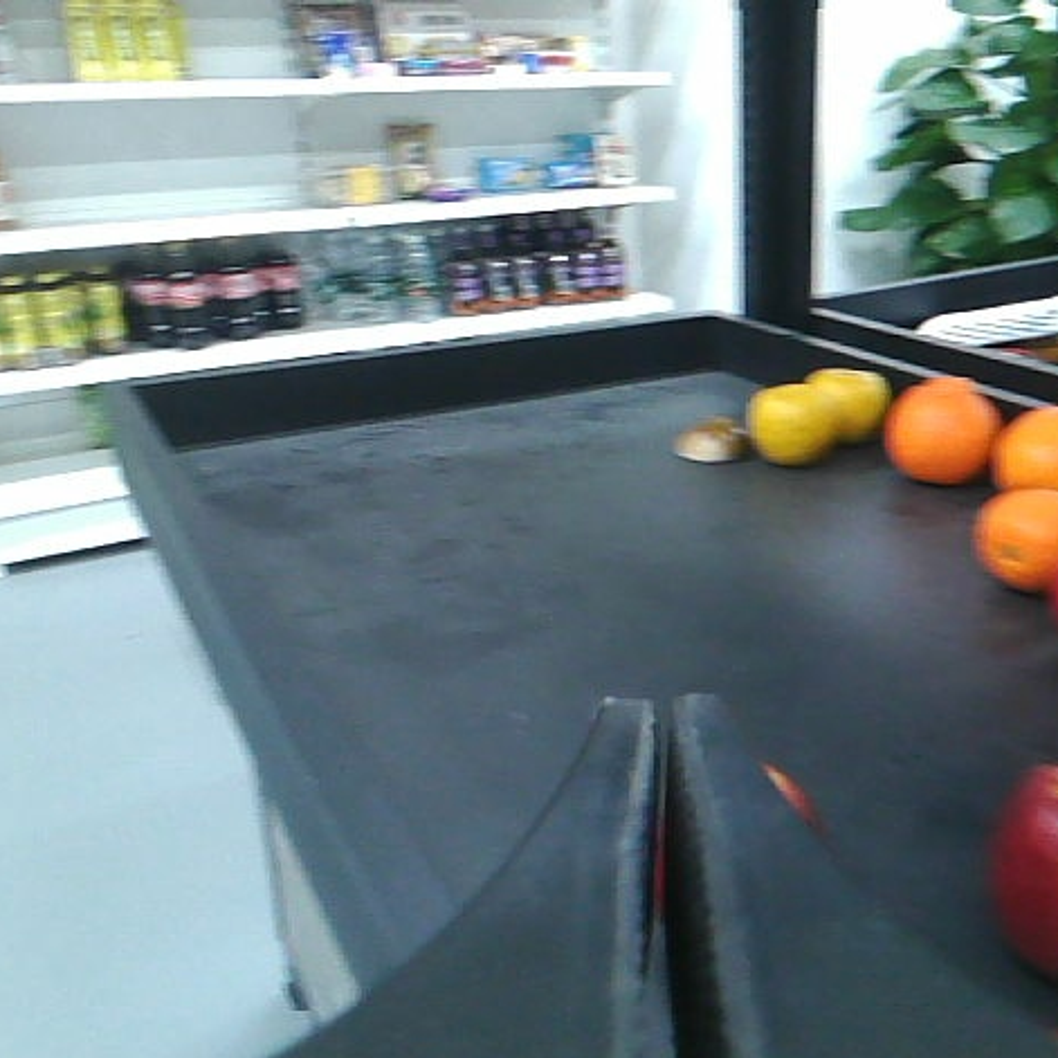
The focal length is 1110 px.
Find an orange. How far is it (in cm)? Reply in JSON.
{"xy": [942, 425], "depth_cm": 98.3}
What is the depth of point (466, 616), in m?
0.772
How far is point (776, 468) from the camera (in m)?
1.067
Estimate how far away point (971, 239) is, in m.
2.611
